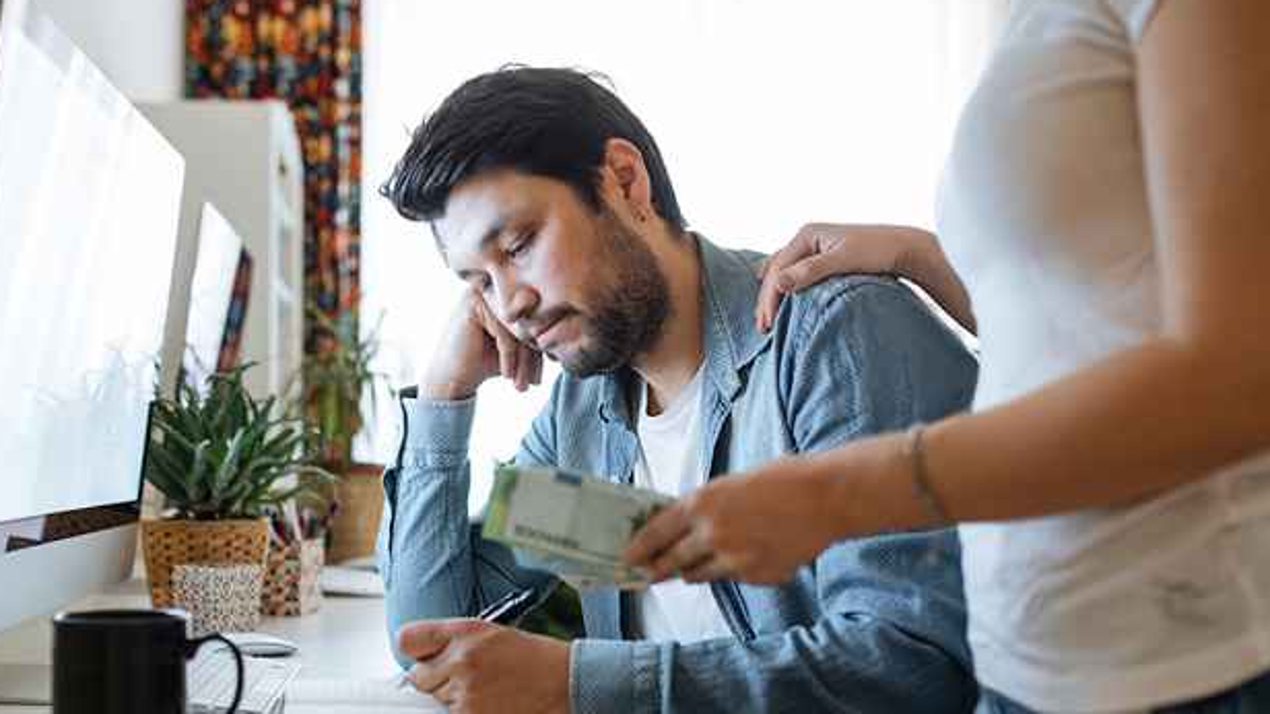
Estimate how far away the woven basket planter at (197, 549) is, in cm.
175.0
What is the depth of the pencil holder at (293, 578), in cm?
205.5
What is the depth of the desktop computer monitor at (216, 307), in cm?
243.3
